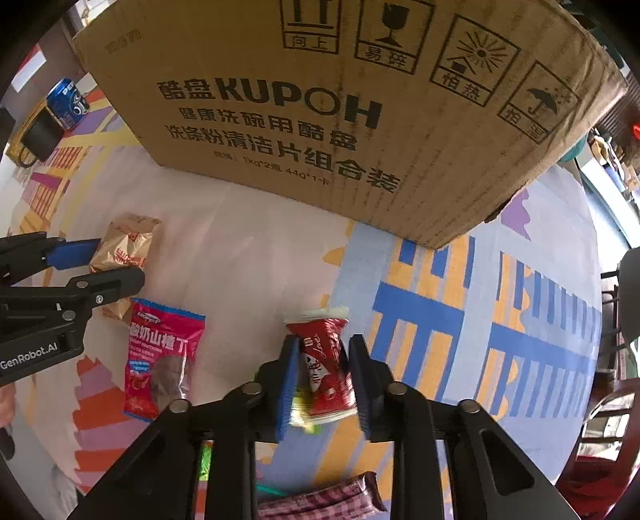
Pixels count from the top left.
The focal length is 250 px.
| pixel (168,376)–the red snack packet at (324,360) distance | 3.5 inches |
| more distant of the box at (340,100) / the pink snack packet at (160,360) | the pink snack packet |
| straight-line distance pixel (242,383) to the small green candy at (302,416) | 1.6 inches |
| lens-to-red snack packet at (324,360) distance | 4.4 inches |
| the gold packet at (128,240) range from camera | 4.3 inches |
